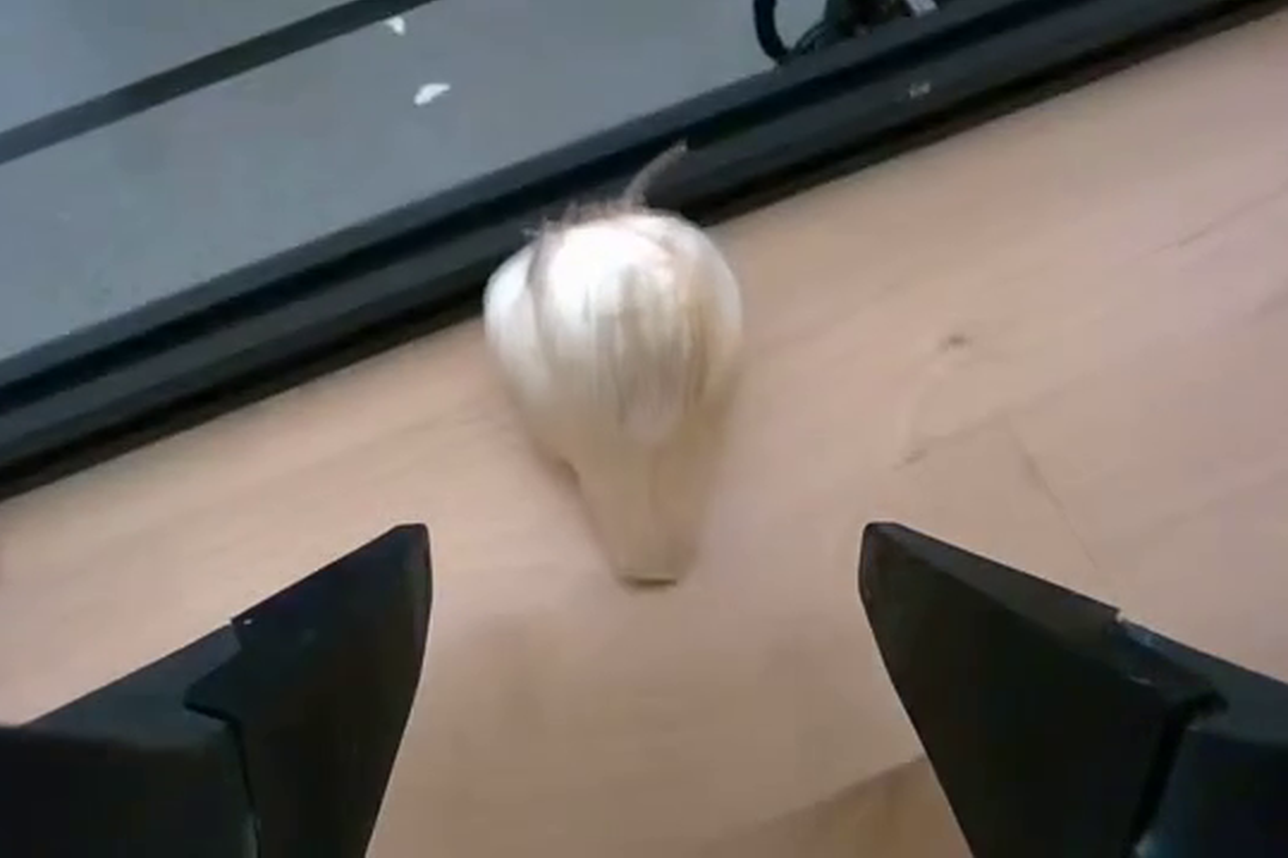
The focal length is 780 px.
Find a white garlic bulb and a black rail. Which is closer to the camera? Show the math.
White garlic bulb: pixel (615, 335), depth ≈ 11.8 cm
Black rail: pixel (163, 357), depth ≈ 15.3 cm
Compare the depths: 11.8 < 15.3
Closer: white garlic bulb
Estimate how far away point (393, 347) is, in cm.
16.7
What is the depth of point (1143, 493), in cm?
14.3
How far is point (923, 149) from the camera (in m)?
0.171
